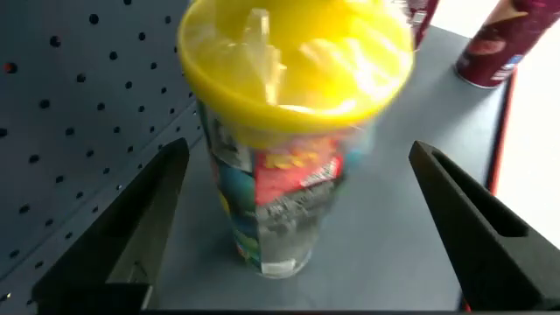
<question>How much distance separates the camera from the can near [289, 184] (meters)? Digits only.</question>
<answer>0.109</answer>
<question>camera to the spot at pixel [349, 264] distance pls
Measure in meters. Digits only.</question>
<answer>0.249</answer>
<question>How long would a straight line from the can near [289, 184] to the spot at pixel [349, 264] be (meters)? Digits only.</question>
<answer>0.172</answer>
<question>Next: the spot at pixel [520, 227] or the spot at pixel [32, 261], which is closer to the camera?</question>
<answer>spot at pixel [520, 227]</answer>
<question>Camera-wise, the spot at pixel [314, 298] or the spot at pixel [227, 131], which is closer?</question>
<answer>spot at pixel [227, 131]</answer>
<question>So how far away from us is the spot at pixel [229, 248] in this picture (meters)? Digits only.</question>
<answer>0.255</answer>
